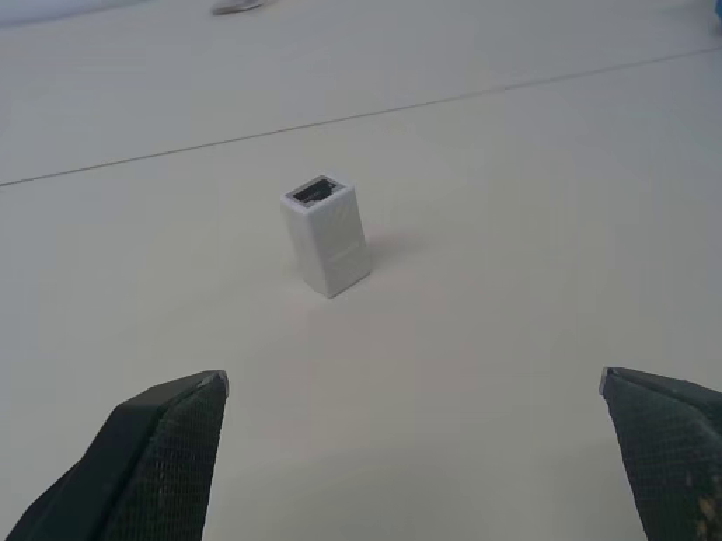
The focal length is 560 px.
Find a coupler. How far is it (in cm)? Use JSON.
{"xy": [325, 233], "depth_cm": 18.3}
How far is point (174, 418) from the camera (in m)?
0.077
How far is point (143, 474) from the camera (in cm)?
6.6
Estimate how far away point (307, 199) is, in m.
0.185
